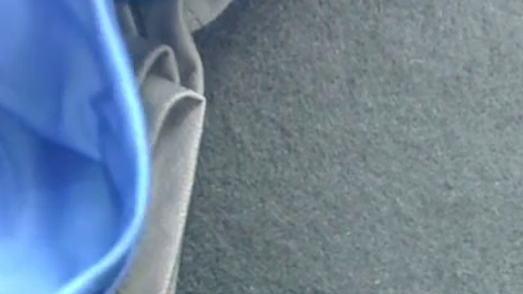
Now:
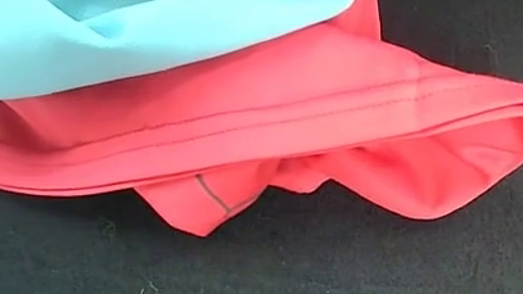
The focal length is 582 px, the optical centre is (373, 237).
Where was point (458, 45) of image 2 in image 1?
out of view
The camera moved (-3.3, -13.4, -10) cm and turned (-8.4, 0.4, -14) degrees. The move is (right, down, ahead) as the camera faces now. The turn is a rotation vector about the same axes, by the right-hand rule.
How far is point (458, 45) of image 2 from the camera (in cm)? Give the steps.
Match in image 1: out of view, so can't triangulate
Depth by eye ≈ 24.5 cm
